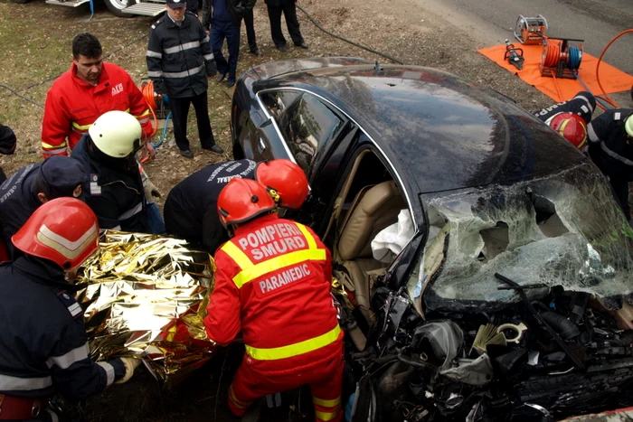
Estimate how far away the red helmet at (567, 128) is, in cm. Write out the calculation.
Endpoints: (551, 118), (586, 144)
Actual span ≈ 35.6 cm
Span in pixels = √((586 − 551)² + (144 − 118)²) = 44 px
Focal length ≈ 500 px
Depth = focal length × actual span ÷ span in pixels = 500 × 35.6 ÷ 44 = 404.5 cm
